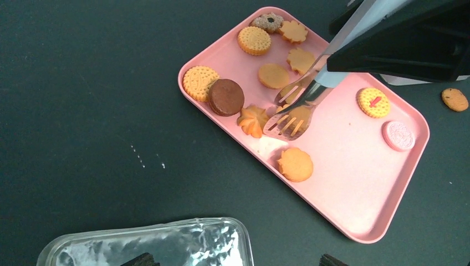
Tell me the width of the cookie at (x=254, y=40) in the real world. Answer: 47 millimeters
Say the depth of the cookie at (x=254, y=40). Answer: 338 millimeters
